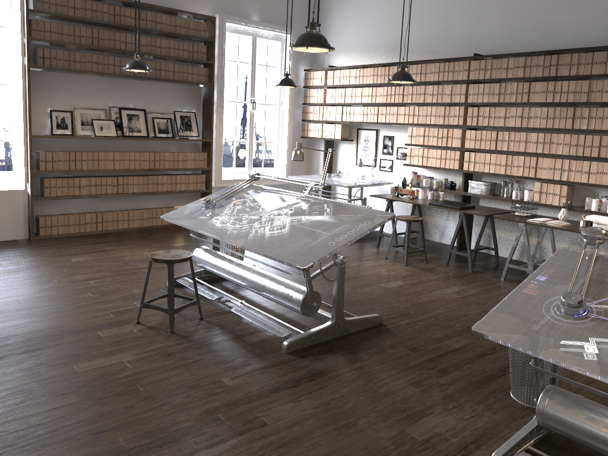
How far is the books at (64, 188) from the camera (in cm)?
664.7
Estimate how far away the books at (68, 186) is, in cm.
669.0
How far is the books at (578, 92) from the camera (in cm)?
548.2
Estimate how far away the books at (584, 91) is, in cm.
542.9
